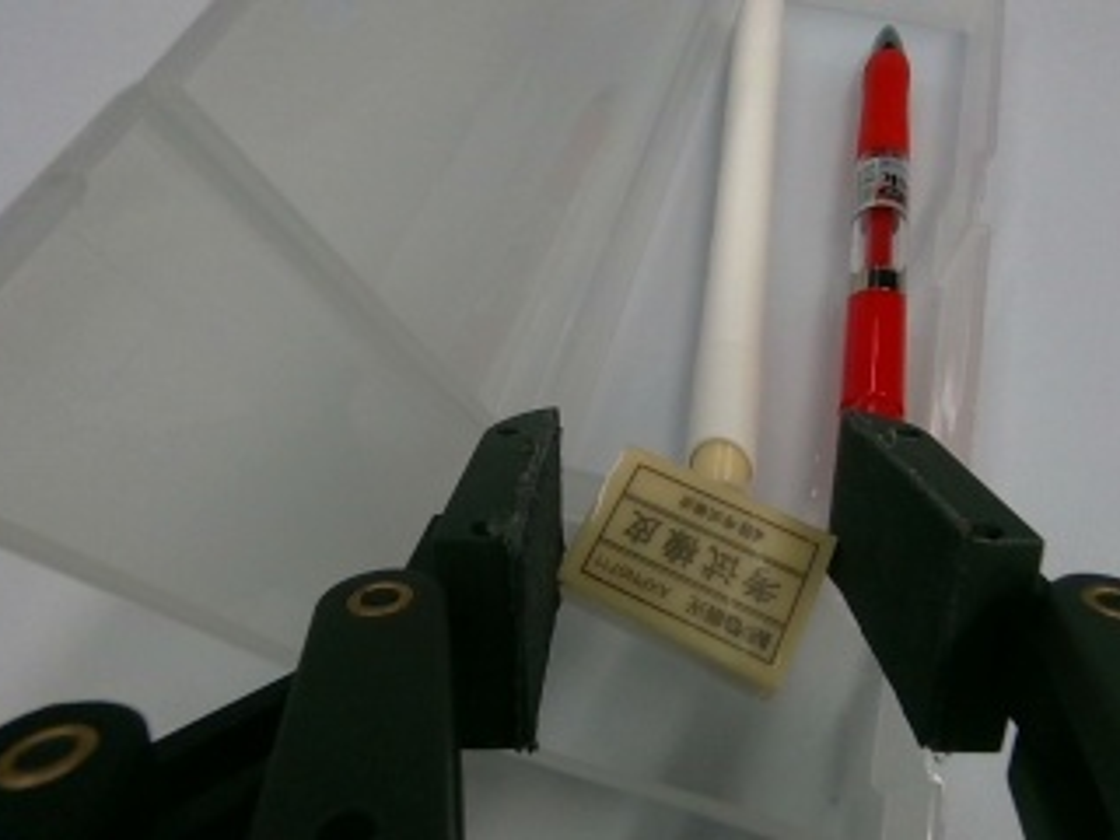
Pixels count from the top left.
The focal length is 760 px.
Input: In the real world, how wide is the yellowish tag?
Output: 21 mm
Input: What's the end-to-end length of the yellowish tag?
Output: 29 mm
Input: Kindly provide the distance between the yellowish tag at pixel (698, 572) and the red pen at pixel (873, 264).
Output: 88 mm
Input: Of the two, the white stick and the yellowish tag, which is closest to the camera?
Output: the yellowish tag
